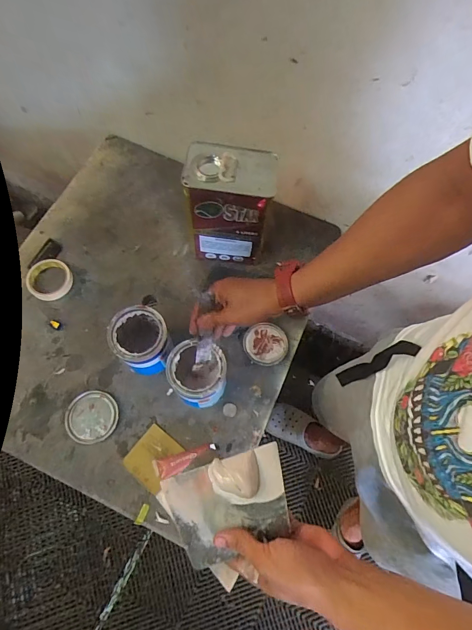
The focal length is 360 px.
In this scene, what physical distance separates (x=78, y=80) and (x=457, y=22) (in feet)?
2.681

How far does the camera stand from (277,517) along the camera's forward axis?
0.403m

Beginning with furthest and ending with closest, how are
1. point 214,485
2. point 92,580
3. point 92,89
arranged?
point 92,580, point 92,89, point 214,485

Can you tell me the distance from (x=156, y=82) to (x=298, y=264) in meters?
0.563

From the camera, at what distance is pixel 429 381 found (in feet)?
1.117

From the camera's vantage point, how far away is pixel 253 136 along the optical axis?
80.9 centimetres

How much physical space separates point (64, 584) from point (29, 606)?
0.110 meters

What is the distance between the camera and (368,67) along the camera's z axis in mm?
572

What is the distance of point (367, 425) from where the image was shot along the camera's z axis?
56.9cm

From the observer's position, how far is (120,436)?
0.707 meters

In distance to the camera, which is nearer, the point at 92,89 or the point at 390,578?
the point at 390,578

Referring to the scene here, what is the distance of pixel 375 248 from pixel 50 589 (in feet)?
4.525

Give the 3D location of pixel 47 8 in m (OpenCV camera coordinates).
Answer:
(-0.387, -0.629, 0.744)

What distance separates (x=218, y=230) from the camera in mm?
738

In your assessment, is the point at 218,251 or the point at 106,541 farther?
the point at 106,541

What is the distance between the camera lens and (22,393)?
2.400 ft

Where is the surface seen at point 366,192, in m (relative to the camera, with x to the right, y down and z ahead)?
(0.283, -0.266, 0.789)

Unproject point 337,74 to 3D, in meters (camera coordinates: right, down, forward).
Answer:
(0.169, -0.401, 0.605)

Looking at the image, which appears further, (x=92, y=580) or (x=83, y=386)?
(x=92, y=580)

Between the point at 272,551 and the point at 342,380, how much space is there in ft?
1.232

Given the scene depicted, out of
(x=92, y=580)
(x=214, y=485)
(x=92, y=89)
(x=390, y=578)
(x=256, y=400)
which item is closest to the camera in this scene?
(x=390, y=578)

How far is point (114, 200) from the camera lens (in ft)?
2.954

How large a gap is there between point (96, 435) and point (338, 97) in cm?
76.1
